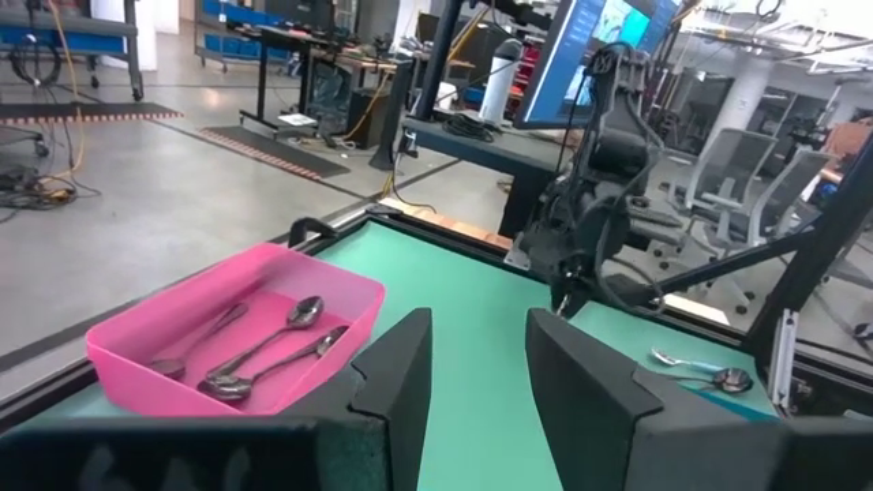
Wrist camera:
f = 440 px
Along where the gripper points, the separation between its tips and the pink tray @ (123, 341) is 26.0 cm.
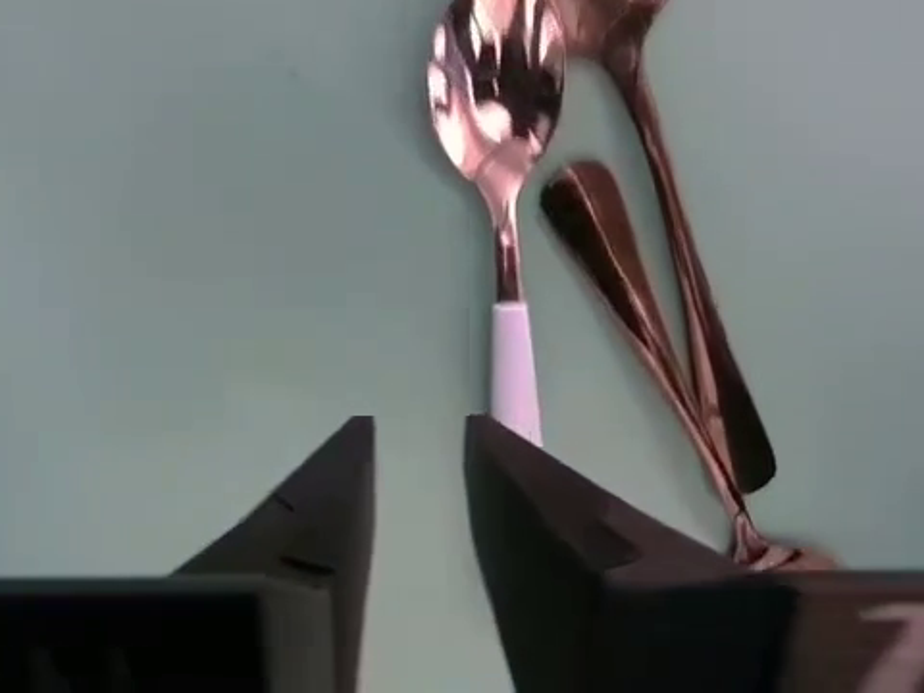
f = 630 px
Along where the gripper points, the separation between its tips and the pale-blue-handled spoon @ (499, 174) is 5.6 cm.
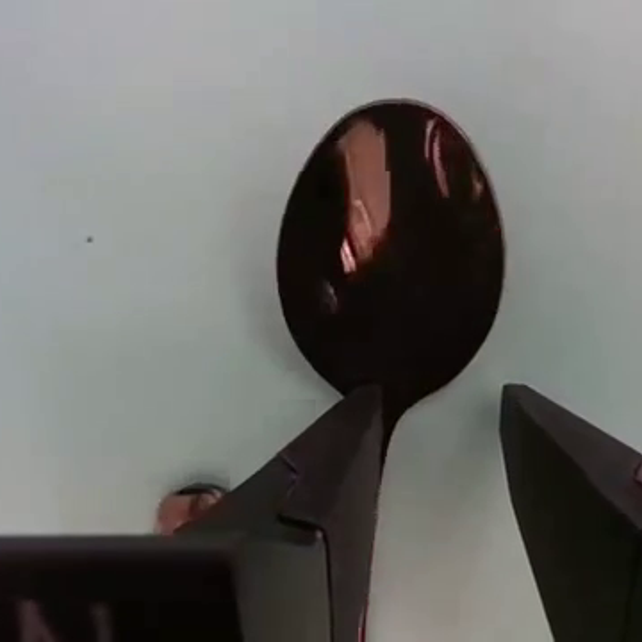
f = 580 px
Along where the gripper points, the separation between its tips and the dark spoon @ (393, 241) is 1.0 cm.
